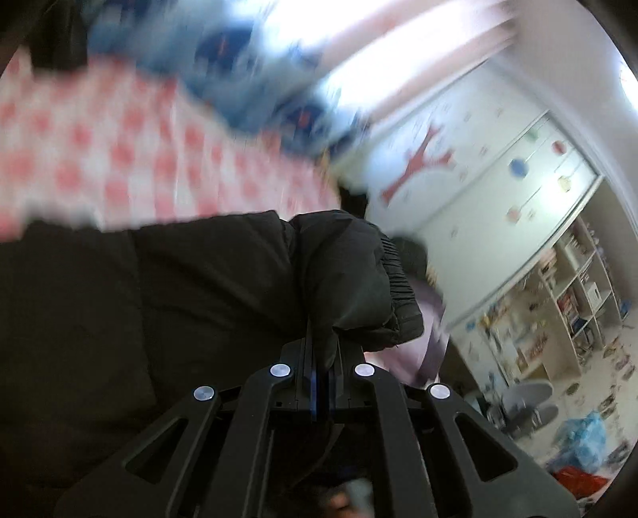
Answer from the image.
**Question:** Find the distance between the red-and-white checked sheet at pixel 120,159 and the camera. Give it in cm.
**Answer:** I'd say 35.3 centimeters.

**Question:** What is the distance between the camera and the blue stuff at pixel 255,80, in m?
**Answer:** 0.762 meters or so.

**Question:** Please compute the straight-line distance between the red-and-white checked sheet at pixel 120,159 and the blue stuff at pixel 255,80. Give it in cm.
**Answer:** Just about 66.6 centimeters.

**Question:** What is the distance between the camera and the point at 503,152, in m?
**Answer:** The point at 503,152 sits about 1.233 meters away.

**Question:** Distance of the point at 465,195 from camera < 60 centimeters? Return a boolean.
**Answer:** False

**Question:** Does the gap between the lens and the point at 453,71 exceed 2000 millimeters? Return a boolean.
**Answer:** False

